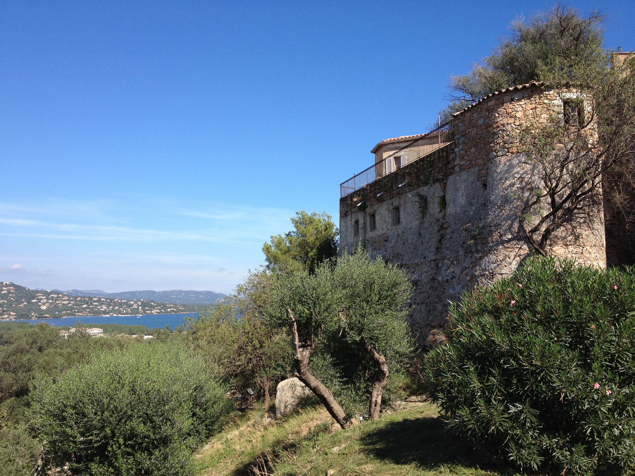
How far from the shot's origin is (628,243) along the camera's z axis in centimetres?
1560

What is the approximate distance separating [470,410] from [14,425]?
85.0 ft

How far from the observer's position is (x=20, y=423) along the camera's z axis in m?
23.1

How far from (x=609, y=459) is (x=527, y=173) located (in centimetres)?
949

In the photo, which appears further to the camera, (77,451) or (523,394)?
(77,451)

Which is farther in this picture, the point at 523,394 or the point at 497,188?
the point at 497,188

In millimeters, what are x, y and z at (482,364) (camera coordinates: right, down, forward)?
(2737, 2099, 6969)

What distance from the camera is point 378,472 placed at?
27.9 feet

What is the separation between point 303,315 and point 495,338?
641 cm

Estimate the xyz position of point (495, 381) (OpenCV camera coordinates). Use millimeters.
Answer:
(2783, 2238, 6582)

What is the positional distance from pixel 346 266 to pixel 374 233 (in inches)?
359

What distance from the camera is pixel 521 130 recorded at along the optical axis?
1352 centimetres

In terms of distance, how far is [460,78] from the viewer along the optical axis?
86.9 feet

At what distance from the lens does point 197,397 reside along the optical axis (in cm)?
1852

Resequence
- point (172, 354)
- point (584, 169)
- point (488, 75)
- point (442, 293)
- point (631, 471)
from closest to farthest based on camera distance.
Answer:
point (631, 471), point (584, 169), point (442, 293), point (172, 354), point (488, 75)

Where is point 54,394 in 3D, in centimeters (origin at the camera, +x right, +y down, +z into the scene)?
(-911, 543, 1460)

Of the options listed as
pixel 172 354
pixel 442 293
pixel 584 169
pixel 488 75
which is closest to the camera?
pixel 584 169

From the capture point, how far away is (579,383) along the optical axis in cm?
593

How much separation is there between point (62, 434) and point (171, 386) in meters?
3.62

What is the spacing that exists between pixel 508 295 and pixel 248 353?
21007 mm

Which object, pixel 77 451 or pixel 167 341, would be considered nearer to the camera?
pixel 77 451

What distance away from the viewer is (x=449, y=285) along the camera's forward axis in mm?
16125

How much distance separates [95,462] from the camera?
45.4 feet
